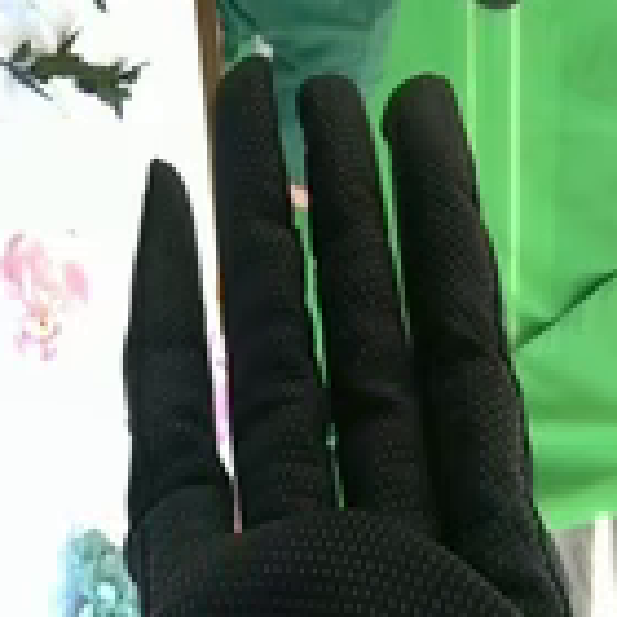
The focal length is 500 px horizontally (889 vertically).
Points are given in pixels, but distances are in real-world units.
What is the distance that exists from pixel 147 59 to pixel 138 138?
0.036m

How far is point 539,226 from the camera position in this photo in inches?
52.97

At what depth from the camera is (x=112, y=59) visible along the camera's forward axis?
0.981 feet

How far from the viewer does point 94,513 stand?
269mm

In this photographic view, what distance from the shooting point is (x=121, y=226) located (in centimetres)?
30.4

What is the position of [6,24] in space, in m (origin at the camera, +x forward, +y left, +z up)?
(0.218, 0.127, 0.068)

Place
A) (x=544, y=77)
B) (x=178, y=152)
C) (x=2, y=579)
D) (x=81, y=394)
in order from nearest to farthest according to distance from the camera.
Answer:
(x=2, y=579), (x=81, y=394), (x=178, y=152), (x=544, y=77)

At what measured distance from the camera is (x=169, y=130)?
0.373 m

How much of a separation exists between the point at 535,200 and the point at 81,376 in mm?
1320

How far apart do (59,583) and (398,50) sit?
4.070 feet

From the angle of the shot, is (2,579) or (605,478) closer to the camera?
(2,579)

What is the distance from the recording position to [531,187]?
1.332 metres

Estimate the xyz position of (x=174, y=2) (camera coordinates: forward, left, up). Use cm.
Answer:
(38.9, 10.3, 13.3)

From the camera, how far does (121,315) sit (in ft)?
0.988

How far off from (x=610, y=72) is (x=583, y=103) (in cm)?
8.4

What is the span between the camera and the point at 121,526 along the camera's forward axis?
29.4cm

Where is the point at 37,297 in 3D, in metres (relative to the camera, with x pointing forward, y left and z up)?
(0.229, 0.120, 0.003)

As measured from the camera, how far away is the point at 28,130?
0.750 ft

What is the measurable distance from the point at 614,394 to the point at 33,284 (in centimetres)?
155.1

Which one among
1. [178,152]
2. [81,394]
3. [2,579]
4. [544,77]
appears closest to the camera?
[2,579]

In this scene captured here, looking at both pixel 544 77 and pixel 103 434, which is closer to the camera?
pixel 103 434

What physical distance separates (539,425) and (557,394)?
0.239 feet
